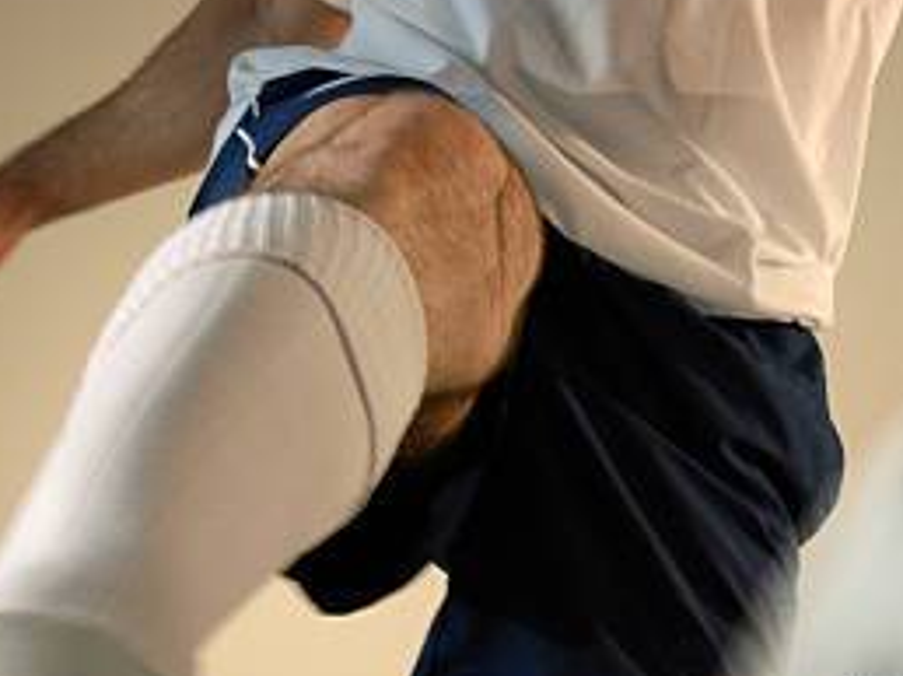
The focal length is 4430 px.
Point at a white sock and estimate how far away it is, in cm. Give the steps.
Position in the image: (218, 425)
Opposite edges: (71, 618), (372, 222)
Apparent span = √((372 - 71)² + (618 - 222)²) = 497 px
Real span ≈ 25.7 cm
Distance from the camera = focal length · real span / apparent span = 4430 · 25.7 / 497 = 229.1 cm
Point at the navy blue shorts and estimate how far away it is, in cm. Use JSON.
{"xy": [575, 555], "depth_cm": 283.5}
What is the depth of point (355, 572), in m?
2.646
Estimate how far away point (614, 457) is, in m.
2.856
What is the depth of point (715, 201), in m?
2.930
